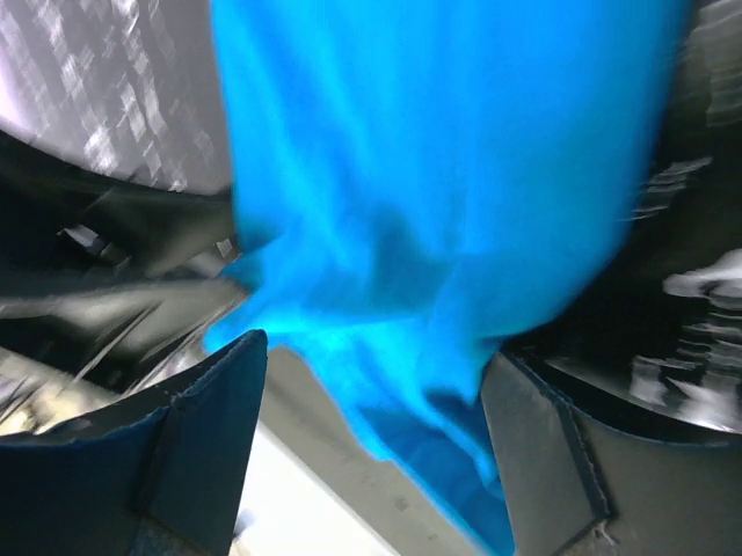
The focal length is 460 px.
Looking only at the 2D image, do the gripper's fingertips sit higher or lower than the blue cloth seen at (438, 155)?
The gripper's fingertips are lower in the 2D image.
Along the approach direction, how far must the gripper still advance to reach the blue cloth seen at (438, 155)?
It's 1.9 centimeters.
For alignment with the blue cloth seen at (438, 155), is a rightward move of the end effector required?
yes
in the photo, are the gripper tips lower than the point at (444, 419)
No.
